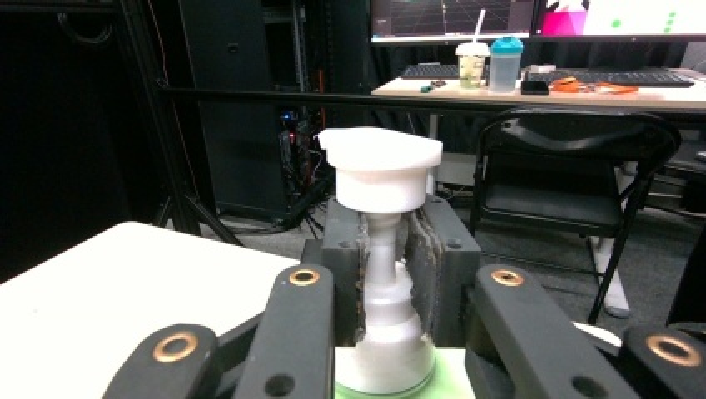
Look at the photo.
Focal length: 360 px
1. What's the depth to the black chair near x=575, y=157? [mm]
approximately 992 millimeters
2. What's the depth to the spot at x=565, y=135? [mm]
approximately 977 millimeters
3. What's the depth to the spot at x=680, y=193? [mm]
approximately 1745 millimeters
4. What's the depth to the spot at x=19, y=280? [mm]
approximately 544 millimeters
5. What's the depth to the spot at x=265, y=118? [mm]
approximately 1636 millimeters
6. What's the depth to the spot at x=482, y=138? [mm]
approximately 1009 millimeters
